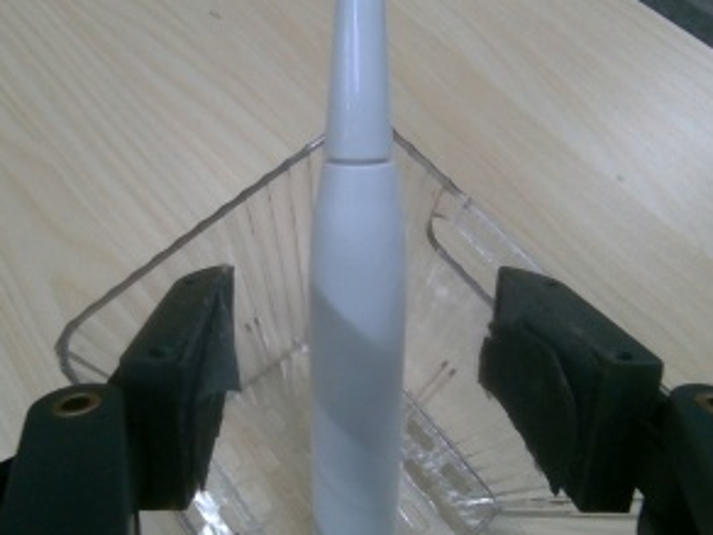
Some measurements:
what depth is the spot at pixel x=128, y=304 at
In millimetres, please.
It's roughly 117 millimetres from the lens.
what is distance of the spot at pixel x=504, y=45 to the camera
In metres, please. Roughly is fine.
Its depth is about 0.31 metres.
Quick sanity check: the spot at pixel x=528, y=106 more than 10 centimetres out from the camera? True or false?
True.
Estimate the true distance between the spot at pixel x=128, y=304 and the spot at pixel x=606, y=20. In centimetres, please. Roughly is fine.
I get 32 centimetres.
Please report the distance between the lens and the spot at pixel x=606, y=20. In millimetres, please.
322 millimetres.
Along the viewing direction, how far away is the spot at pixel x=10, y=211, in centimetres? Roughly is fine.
The depth is 24 centimetres.
